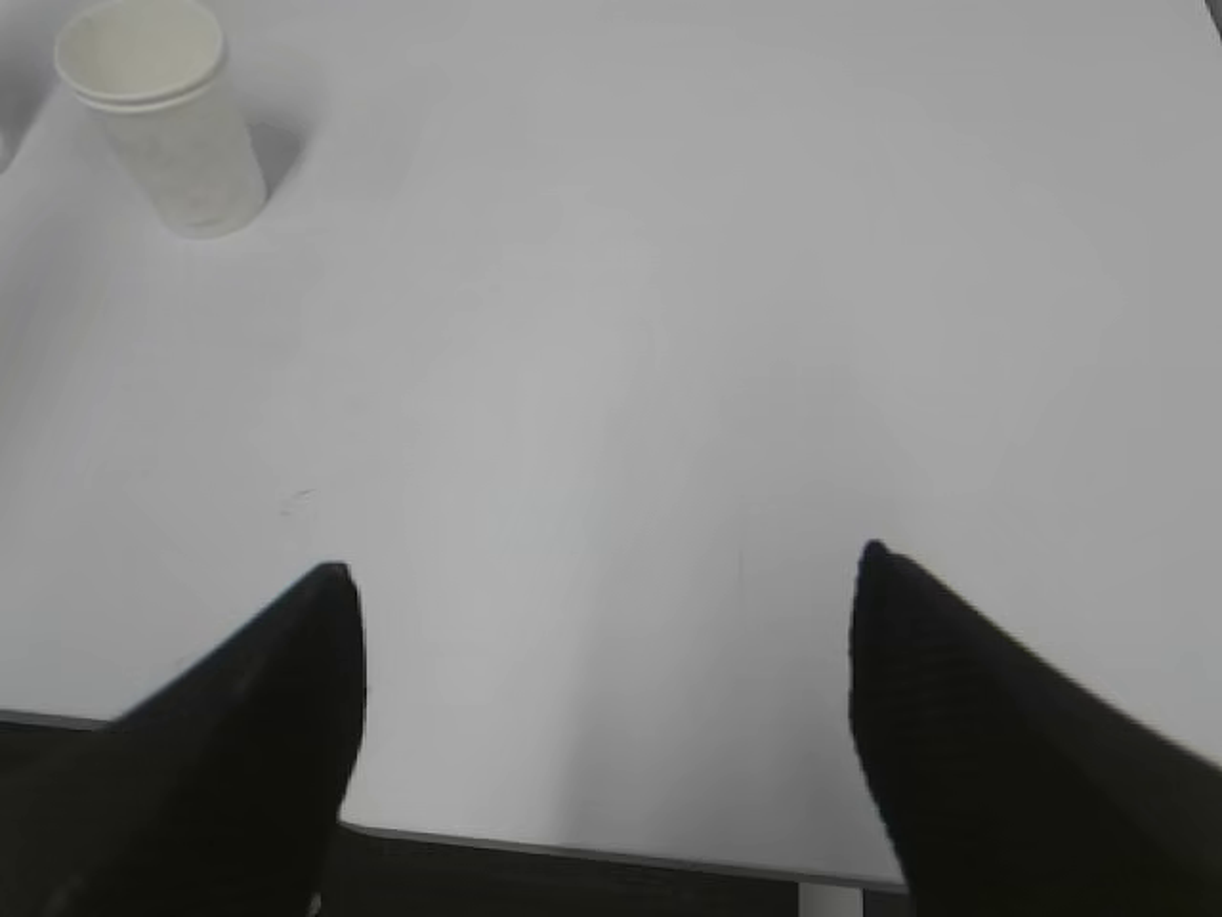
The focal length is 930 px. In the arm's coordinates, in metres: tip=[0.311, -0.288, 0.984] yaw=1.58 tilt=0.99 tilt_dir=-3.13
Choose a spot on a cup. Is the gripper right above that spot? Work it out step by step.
Cup: at (163, 115)
Spot straight below the gripper: (603, 866)
Gap right in the picture ~ -0.182 m
Gap up in the picture ~ 0.282 m
Picture right, in the arm's axes = (cos(yaw), sin(yaw)) = (cos(1.58), sin(1.58)) = (-0.009, 1.000)
Picture up, in the arm's axes = (-sin(yaw), cos(yaw)) = (-1.000, -0.009)
Move = gap right * picture right + gap up * picture up = -0.182 * (-0.009, 1.000) + 0.282 * (-1.000, -0.009) = (-0.280, -0.185) m
New position = tip + move = (0.311, -0.288) + (-0.280, -0.185) = (0.031, -0.473) m
Distance to move = sqrt((-0.280)**2 + (-0.185)**2) = 0.336 m
Lined up (within 0.02 m)? 0.336 >= 0.02, so no
